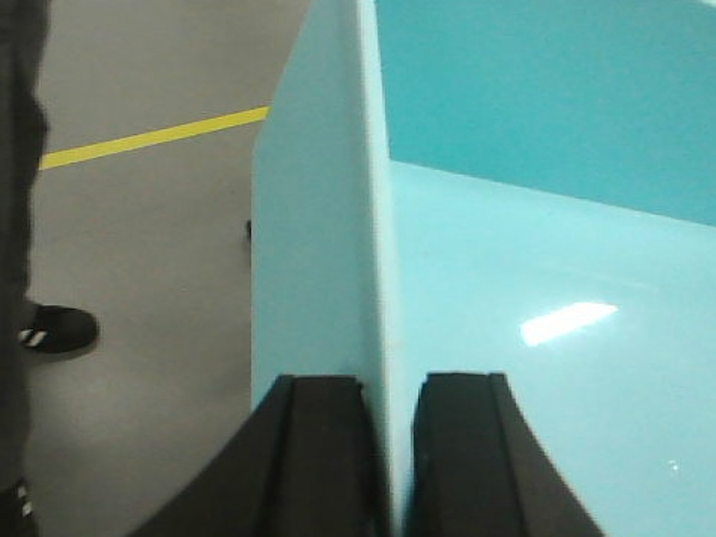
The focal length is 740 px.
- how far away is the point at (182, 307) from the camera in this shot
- About 1.510 metres
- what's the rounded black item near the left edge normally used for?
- Covering and protecting a foot
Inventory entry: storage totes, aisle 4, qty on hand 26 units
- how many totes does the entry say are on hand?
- The entry lists 26 units on hand.
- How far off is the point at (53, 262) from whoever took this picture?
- About 1.510 metres
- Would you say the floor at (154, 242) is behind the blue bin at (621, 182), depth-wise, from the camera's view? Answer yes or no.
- Yes
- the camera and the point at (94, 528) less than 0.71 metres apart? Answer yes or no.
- No
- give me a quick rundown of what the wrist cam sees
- A large light teal, smooth-walled object fills the right side, with its edge running down the middle between two dark gripper fingers. On the left is a grey floor with a yellow line, and part of someone's dark-clothed leg and a black shoe.
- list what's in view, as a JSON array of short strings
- ["teal smooth-walled object", "dark gripper fingers", "grey floor", "yellow line", "dark-clothed leg", "black shoe"]
